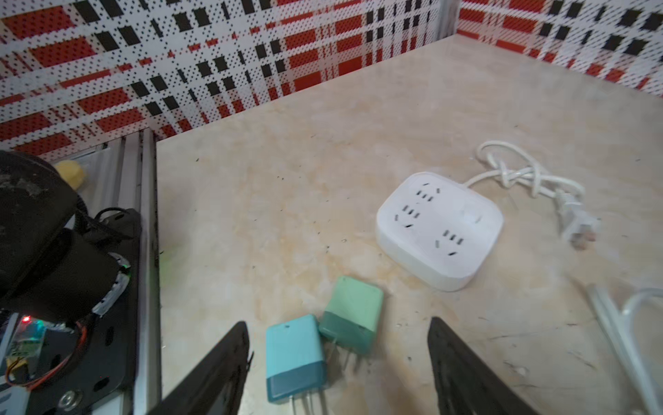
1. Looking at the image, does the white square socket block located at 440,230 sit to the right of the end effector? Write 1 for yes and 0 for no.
1
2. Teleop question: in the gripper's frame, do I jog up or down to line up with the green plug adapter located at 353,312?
Down
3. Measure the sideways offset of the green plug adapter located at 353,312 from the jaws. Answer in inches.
Right 0.6 in
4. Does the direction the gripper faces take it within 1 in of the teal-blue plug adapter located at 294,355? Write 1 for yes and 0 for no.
0
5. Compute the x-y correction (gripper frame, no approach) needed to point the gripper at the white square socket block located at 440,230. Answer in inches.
Right 3.8 in and down 1.1 in
